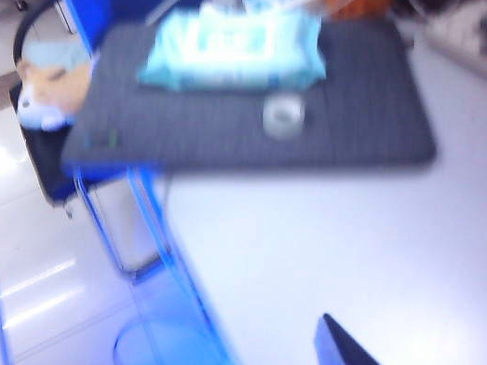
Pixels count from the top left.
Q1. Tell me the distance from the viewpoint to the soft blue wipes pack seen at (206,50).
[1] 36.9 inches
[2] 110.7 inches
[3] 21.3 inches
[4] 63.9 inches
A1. 3

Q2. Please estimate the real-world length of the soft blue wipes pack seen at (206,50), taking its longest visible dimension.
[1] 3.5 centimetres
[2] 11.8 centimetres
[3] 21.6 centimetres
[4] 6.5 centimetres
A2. 3

